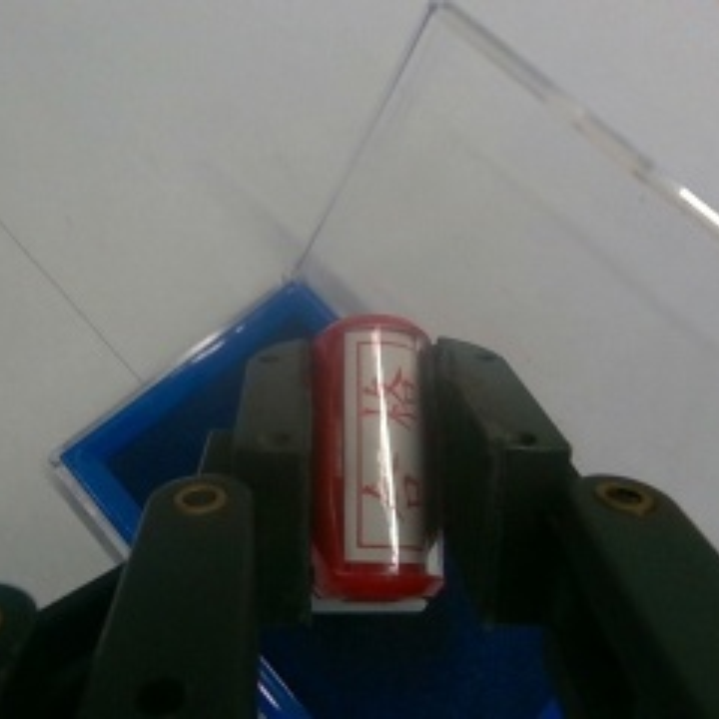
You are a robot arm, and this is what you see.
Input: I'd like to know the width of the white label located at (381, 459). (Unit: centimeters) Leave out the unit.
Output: 1.0
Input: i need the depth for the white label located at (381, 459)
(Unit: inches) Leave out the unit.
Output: 3.5
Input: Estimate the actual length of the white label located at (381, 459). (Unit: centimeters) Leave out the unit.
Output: 3.3
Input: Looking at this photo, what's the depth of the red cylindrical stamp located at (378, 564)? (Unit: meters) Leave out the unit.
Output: 0.083
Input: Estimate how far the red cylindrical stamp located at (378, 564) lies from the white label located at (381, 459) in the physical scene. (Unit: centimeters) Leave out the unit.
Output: 1.4
